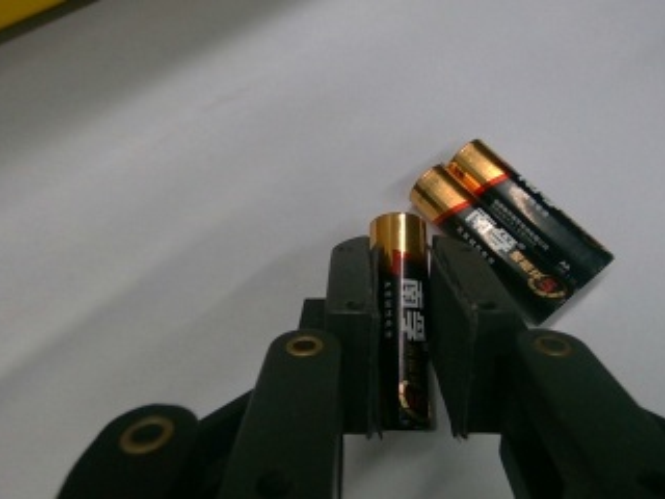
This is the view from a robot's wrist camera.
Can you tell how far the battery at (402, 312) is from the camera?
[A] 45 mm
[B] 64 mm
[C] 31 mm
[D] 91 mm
D
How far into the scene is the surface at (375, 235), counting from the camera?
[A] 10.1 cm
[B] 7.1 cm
A
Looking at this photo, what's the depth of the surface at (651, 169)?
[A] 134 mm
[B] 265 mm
A
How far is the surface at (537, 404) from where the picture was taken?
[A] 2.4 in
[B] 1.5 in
A
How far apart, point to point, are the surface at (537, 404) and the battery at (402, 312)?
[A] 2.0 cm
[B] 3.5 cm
B
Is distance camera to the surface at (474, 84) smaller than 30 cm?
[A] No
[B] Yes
B
